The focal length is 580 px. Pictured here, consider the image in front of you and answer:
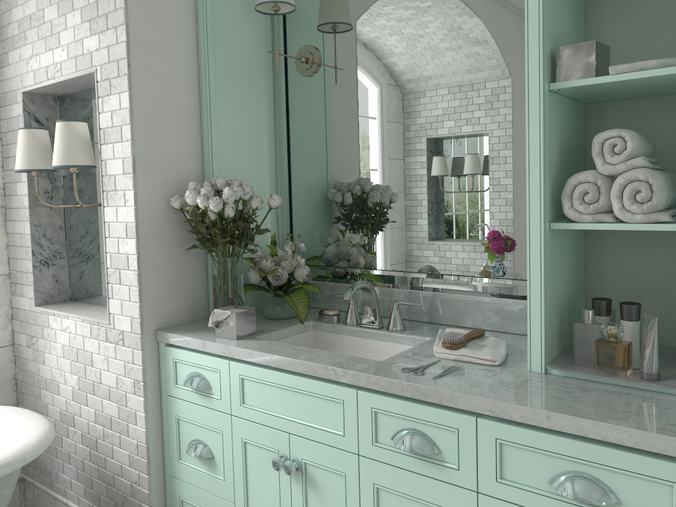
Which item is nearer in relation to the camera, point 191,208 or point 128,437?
point 191,208

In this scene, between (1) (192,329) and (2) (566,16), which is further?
(1) (192,329)

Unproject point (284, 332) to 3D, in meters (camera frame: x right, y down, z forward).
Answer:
(-0.23, 0.43, 2.45)

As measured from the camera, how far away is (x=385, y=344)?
235 centimetres

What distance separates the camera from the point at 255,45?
284cm

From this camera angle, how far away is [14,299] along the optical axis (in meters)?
3.15

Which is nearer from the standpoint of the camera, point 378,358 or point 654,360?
point 654,360

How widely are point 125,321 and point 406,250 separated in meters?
1.24

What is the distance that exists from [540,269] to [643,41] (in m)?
0.86

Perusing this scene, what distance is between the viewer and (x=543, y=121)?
172 cm

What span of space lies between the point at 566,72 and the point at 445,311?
1.10m

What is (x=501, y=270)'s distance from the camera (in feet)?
7.47

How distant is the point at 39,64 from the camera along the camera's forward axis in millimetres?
2811

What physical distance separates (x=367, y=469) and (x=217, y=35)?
1.93 meters

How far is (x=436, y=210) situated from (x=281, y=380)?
3.10 ft

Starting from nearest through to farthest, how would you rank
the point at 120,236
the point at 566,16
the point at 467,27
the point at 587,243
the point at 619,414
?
the point at 619,414 → the point at 566,16 → the point at 587,243 → the point at 467,27 → the point at 120,236

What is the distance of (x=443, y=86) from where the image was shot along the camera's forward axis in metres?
2.38

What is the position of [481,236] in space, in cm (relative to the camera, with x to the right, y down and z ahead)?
(57, 3, 232)

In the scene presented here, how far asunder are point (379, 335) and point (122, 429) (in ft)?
4.00

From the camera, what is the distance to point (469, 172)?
91.9 inches

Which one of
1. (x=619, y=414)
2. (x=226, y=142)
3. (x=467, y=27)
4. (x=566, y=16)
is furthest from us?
(x=226, y=142)

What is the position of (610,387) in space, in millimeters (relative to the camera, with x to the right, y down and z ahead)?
(756, 441, 1624)

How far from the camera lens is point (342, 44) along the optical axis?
105 inches
